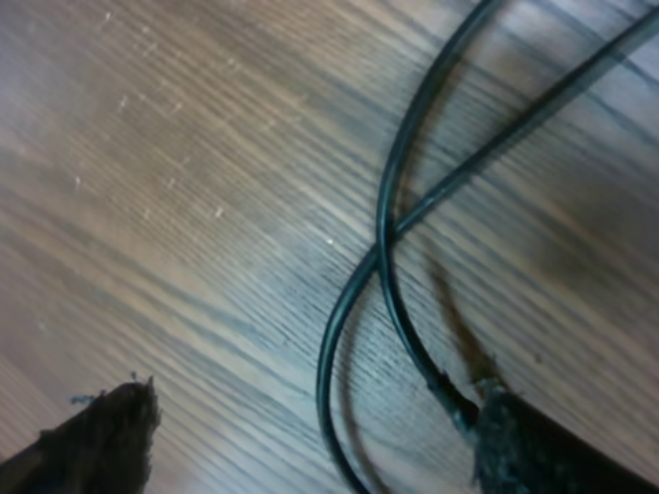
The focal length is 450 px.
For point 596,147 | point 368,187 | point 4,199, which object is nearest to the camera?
point 596,147

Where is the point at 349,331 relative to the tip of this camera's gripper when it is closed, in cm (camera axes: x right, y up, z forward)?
(0.9, 0.6, 5.6)

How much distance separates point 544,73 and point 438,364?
0.088 metres

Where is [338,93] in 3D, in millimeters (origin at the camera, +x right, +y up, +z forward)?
(3, 45, 131)

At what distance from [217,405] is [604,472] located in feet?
0.501

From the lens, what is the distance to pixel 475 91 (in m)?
0.117

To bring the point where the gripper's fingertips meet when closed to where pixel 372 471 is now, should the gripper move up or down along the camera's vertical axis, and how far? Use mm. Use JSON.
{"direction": "down", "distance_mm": 48}

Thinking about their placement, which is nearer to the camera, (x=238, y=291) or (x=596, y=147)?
(x=596, y=147)

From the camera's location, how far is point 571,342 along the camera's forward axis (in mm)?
125

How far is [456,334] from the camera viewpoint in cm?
13.7

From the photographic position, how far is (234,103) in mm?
144

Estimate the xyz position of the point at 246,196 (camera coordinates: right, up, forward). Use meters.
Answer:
(-0.028, 0.017, 0.152)

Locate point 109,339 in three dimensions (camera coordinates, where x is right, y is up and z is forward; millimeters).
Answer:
(-99, -42, 197)

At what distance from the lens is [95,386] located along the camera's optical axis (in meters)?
0.210

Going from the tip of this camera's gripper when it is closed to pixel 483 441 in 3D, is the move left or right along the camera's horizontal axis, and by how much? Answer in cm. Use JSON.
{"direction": "right", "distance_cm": 3.5}

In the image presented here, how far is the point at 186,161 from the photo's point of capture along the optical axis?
0.516 ft

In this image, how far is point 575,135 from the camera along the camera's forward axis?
0.367 feet

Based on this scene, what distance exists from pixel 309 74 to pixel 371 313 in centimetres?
7.7

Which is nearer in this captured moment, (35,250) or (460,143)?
(460,143)

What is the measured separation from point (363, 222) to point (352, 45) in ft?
0.169

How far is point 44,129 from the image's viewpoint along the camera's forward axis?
179 millimetres

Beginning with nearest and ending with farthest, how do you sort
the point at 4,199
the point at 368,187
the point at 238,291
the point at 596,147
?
the point at 596,147
the point at 368,187
the point at 238,291
the point at 4,199

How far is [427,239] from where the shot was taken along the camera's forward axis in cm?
13.3

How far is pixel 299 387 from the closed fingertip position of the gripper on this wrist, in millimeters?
73

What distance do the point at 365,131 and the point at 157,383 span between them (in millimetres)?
142

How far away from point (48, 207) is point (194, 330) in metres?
0.086

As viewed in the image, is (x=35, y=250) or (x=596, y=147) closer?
(x=596, y=147)
